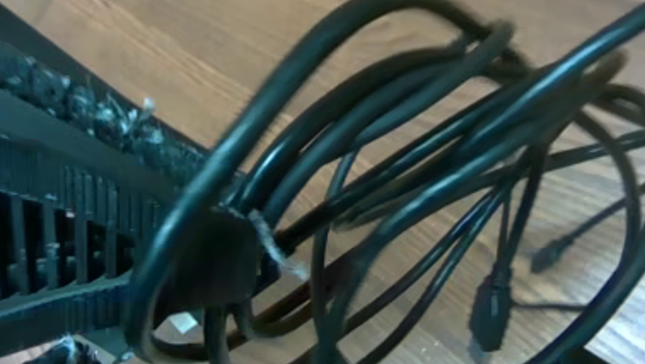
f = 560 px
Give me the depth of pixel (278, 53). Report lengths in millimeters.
approximately 559 millimeters
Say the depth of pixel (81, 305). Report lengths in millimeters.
approximately 95 millimeters
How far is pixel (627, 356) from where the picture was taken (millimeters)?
approximately 349 millimeters
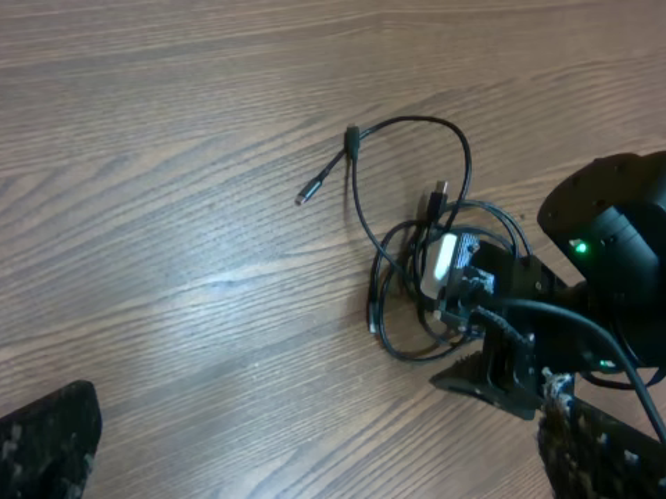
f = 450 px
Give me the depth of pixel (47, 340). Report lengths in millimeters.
approximately 335 millimeters
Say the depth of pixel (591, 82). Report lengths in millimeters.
approximately 604 millimeters
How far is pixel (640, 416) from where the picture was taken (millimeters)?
approximately 531 millimeters
